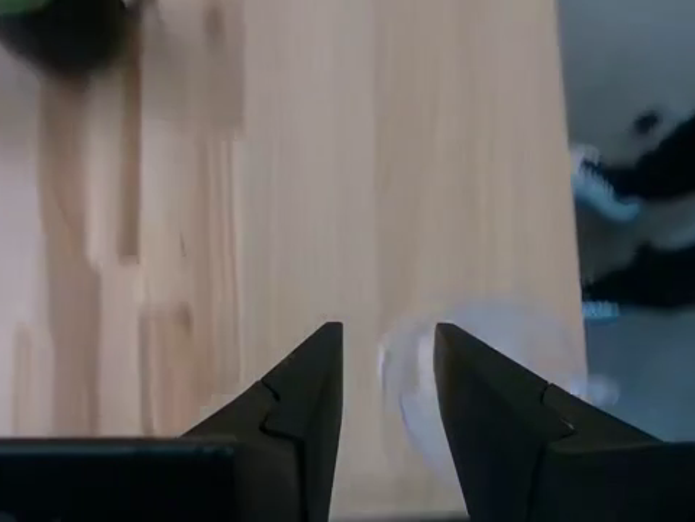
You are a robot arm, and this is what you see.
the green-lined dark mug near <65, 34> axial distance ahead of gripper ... 33.4 cm
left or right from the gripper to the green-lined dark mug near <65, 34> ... left
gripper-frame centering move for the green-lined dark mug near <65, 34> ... 25.3 cm left, then 10.4 cm up
